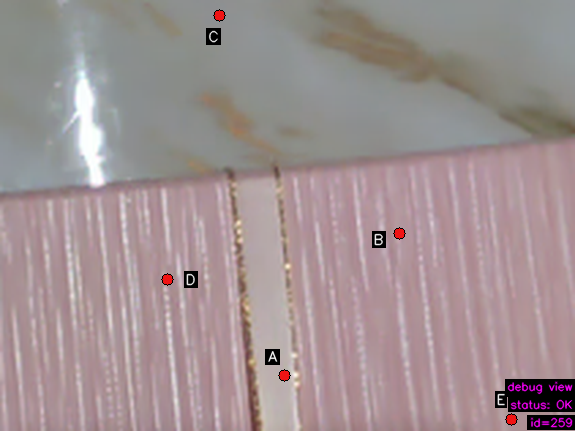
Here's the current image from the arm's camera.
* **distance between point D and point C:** 19.4 centimeters.
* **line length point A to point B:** 2.6 centimeters.
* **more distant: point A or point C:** Point C.
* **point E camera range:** 17.6 centimeters.
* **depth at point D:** 17.4 centimeters.
